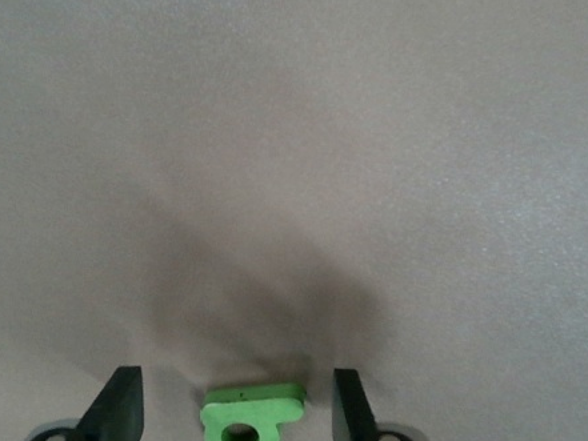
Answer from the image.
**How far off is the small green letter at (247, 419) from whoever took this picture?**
15.4 centimeters

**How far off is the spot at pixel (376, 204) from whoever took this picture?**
14.8 centimeters

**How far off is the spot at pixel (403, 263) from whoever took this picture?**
15.2 centimeters

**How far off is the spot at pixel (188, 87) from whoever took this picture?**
14.3 centimeters

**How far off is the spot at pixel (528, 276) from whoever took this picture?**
15.2 centimeters

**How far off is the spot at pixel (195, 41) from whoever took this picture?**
14.0 centimeters

